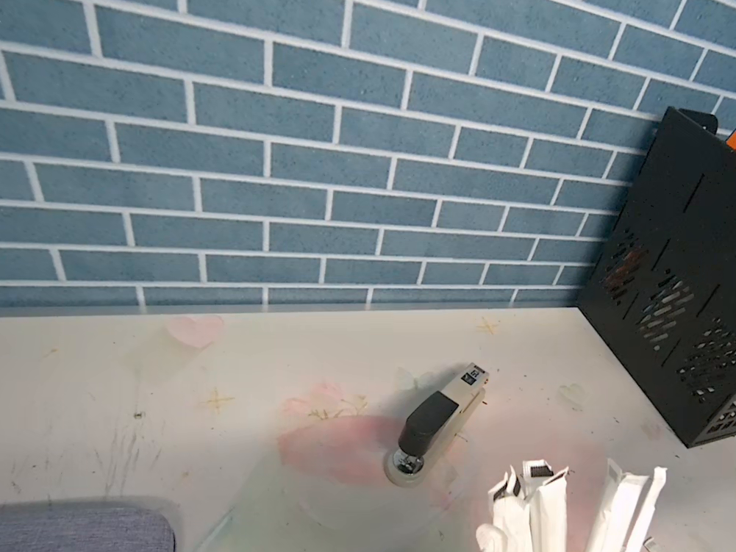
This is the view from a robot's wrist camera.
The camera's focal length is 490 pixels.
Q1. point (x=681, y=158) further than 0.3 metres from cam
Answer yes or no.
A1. yes

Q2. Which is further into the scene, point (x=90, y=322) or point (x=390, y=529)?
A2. point (x=90, y=322)

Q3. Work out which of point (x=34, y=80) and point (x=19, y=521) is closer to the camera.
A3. point (x=19, y=521)

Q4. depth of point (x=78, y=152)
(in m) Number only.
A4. 0.486

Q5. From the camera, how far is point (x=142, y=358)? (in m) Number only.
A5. 0.504

